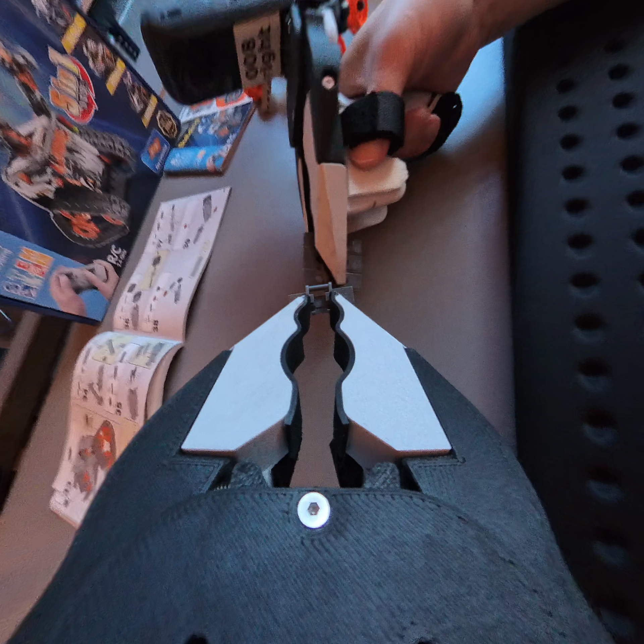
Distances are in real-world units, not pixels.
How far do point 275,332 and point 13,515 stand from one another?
1.436 ft

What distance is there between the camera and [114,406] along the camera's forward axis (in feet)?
0.848

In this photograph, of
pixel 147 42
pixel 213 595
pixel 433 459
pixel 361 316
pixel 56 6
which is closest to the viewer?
pixel 213 595

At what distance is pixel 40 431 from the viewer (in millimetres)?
328

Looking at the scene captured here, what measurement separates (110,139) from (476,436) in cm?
46.8

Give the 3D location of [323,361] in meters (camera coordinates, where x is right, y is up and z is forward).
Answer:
(0.001, -0.029, 0.200)

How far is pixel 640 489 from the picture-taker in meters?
0.105

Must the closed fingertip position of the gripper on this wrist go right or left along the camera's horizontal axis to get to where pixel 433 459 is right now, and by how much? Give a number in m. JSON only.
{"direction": "right", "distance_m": 0.026}

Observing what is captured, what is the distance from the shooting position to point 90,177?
0.315 meters

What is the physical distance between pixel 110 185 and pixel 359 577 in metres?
0.449

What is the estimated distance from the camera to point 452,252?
0.605 feet

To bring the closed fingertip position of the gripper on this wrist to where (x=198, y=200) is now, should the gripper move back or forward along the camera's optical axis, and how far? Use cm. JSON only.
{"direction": "forward", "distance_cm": 17.8}

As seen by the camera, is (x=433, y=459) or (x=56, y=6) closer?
(x=433, y=459)

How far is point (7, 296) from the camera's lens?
270mm

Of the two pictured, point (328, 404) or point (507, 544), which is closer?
point (507, 544)

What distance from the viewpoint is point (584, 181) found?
0.472 ft

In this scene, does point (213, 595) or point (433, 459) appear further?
point (433, 459)

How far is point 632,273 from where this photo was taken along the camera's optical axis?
12.5 centimetres

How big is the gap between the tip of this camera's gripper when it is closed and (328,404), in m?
0.081

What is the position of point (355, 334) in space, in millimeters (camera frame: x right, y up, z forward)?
(13, -5, 102)

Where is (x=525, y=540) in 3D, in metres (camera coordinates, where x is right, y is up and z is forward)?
(0.037, -0.040, 0.049)

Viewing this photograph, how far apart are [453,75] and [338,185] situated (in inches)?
4.51

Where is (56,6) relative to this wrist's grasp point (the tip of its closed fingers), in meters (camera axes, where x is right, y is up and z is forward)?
(-0.271, 0.307, 0.123)

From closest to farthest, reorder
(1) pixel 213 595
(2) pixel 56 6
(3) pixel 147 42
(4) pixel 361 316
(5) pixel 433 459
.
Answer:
(1) pixel 213 595
(5) pixel 433 459
(4) pixel 361 316
(3) pixel 147 42
(2) pixel 56 6

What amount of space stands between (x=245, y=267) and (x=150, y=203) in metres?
0.234

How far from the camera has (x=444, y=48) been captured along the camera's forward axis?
0.500 ft
